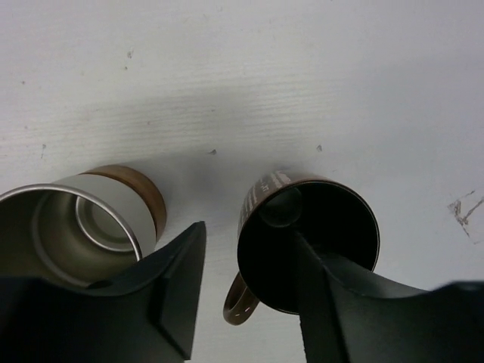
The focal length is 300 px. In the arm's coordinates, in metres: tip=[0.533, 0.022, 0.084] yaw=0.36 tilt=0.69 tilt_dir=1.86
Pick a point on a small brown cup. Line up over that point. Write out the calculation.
Small brown cup: at (286, 202)
Going straight down, the gripper lands at: (245, 221)
Offset right in the picture ~ 0.034 m
Offset up in the picture ~ -0.006 m, ignoring height (the point only appears above the landing spot because of the viewpoint)
Picture right, in the arm's axes = (cos(yaw), sin(yaw)) = (cos(0.36), sin(0.36)) = (0.936, 0.352)
Picture up, in the arm's axes = (-sin(yaw), cos(yaw)) = (-0.352, 0.936)
Move = offset right * picture right + offset up * picture up = 0.034 * (0.936, 0.352) + (-0.006) * (-0.352, 0.936) = (0.034, 0.006) m
New position = tip + move = (0.533, 0.022) + (0.034, 0.006) = (0.567, 0.028) m
Distance to move = sqrt(0.034**2 + 0.006**2) = 0.035 m
Lined up already (within 0.02 m)? 0.035 >= 0.02, so no
